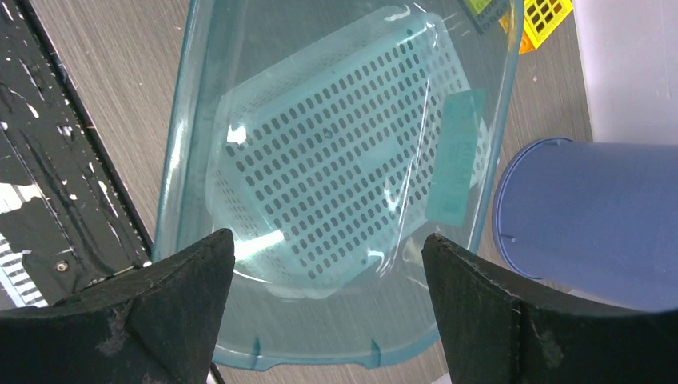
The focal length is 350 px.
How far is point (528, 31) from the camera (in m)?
0.486
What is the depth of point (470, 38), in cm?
49.2
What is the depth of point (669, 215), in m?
0.353
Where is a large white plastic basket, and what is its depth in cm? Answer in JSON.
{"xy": [328, 123], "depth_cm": 33.0}
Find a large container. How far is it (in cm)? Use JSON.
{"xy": [587, 198], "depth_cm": 43.1}
